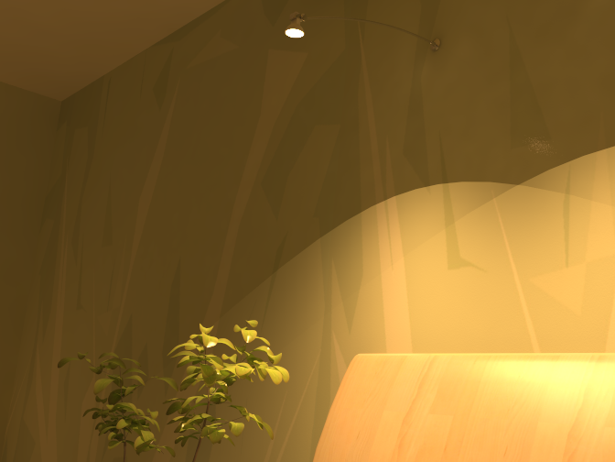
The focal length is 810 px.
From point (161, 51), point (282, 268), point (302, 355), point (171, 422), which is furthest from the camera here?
point (161, 51)

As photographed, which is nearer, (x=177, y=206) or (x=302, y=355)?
(x=302, y=355)

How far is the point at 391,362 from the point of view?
2.13 meters

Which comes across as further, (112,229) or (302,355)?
(112,229)

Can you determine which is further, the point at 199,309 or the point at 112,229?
the point at 112,229

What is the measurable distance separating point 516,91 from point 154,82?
7.18ft

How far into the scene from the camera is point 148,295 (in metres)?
3.43

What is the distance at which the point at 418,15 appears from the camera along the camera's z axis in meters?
2.46

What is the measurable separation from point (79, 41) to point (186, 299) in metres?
1.59

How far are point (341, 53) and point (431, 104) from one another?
20.3 inches

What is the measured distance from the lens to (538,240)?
1941 millimetres

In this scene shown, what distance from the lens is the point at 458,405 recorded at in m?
1.87

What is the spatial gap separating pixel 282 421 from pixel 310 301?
1.27 feet

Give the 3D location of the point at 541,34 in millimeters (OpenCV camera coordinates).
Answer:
(594, -498, 2071)

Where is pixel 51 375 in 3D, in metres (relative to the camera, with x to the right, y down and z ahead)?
(-1.28, 0.72, 4.05)

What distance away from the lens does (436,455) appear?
1835mm

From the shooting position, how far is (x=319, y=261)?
2574 millimetres

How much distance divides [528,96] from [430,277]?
20.9 inches

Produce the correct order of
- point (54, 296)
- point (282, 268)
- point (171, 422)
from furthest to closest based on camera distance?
point (54, 296) → point (282, 268) → point (171, 422)

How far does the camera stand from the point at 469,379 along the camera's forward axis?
6.22 feet

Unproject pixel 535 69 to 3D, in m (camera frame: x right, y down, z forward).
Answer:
(0.58, -0.41, 2.06)

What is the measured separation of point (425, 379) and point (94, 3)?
2.43 m

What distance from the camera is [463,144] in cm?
220
